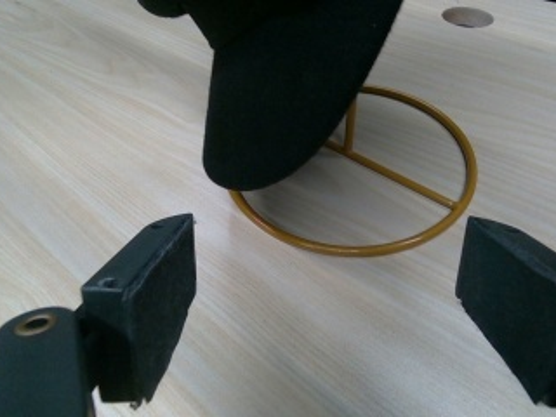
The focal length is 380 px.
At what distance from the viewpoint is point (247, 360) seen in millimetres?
165

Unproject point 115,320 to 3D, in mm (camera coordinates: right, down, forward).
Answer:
(-28, 19, 66)

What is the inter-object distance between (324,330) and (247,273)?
1.90 inches

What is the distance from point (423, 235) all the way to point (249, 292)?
0.097m

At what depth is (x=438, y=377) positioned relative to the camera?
155 mm

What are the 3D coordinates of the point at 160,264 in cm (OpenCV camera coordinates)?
(-2.3, 1.1, 7.7)

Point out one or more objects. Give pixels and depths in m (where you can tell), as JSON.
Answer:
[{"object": "round gold wire stand", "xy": [357, 178]}, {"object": "stiff brim", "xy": [296, 96], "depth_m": 0.123}]

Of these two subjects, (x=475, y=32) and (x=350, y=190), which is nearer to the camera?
(x=350, y=190)

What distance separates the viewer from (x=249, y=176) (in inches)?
5.78

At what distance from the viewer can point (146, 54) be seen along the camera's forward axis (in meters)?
0.354

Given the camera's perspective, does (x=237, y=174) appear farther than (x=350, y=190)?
No

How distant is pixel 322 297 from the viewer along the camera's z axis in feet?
0.599

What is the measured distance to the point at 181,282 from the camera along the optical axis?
0.090 metres

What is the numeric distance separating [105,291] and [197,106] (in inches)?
9.80

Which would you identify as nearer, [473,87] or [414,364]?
[414,364]

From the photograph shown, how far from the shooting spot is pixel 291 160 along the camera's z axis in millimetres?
129

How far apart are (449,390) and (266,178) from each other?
114 mm

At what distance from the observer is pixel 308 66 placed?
118 mm
